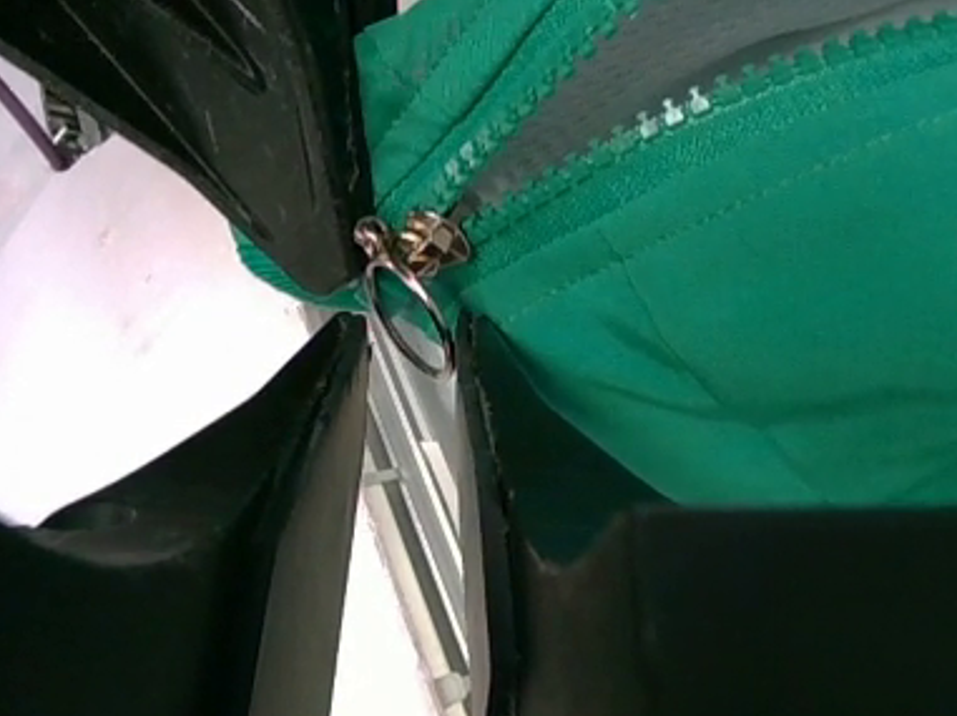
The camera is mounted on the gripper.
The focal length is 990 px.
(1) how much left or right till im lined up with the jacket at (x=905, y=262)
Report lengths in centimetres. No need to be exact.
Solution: 6 cm right
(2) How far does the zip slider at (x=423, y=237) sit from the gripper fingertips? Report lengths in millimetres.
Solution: 19 mm
